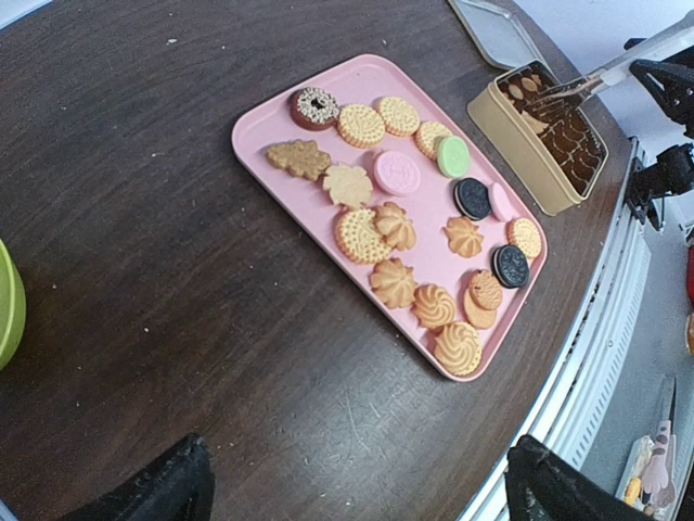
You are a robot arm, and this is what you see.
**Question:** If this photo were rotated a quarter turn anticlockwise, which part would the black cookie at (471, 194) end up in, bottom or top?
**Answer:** top

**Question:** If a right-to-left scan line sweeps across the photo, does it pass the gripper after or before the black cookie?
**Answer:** after

